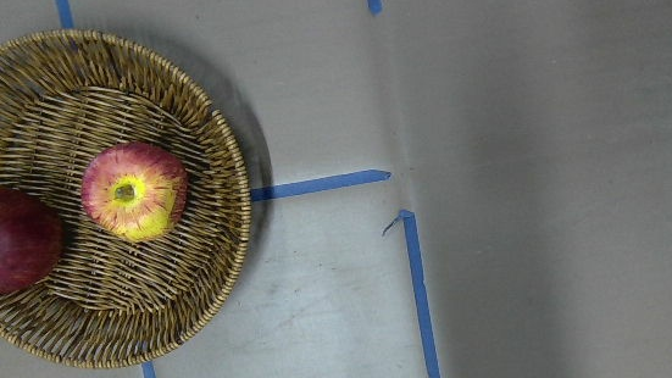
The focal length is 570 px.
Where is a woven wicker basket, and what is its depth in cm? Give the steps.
Location: (82, 92)
Opposite edges: (125, 40), (125, 365)
Apparent span = 365 - 40 = 325 px
Real span ≈ 24.1 cm
Distance = focal length * real span / apparent span = 570 * 24.1 / 325 = 42.3 cm
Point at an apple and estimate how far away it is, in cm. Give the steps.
Location: (134, 183)
Opposite edges: (113, 233), (156, 146)
Apparent span = sqrt((156 - 113)^2 + (233 - 146)^2) = 97 px
Real span ≈ 6.7 cm
Distance = focal length * real span / apparent span = 570 * 6.7 / 97 = 39.4 cm
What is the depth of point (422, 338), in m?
0.470
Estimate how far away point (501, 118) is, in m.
0.437
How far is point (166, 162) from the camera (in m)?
0.400
